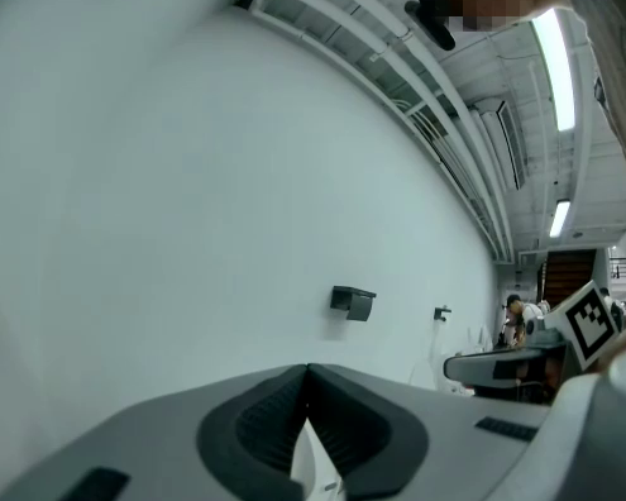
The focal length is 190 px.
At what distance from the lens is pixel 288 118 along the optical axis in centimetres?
80.5

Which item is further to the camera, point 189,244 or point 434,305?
point 434,305

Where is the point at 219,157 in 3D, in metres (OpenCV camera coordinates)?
(-0.328, -0.341, 0.617)

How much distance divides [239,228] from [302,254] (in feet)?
0.857

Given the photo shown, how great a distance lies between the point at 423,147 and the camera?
1.619m

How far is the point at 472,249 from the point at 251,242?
2.845 meters

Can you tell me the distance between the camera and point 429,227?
142.4 centimetres

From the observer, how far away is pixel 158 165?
50.0cm

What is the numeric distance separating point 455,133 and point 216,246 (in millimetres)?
1986

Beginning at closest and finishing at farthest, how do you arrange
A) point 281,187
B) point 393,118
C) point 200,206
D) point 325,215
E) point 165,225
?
point 165,225 → point 200,206 → point 281,187 → point 325,215 → point 393,118

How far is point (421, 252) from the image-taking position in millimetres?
1301

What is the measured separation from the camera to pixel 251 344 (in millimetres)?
591

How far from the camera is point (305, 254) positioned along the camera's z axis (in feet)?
2.487

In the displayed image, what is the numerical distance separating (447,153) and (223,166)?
6.818 feet

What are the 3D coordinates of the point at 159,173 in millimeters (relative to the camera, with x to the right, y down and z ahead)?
(-487, -262, 501)

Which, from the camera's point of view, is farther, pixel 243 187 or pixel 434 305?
pixel 434 305

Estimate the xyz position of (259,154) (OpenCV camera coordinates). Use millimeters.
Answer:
(-203, -379, 705)

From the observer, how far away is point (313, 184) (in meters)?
0.827

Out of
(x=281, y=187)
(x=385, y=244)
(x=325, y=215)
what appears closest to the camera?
(x=281, y=187)

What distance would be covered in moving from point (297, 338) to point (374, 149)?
116.5cm

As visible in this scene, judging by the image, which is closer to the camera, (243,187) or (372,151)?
(243,187)

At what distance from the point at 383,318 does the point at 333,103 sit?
4.138ft

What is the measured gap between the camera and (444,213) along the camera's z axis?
5.497ft
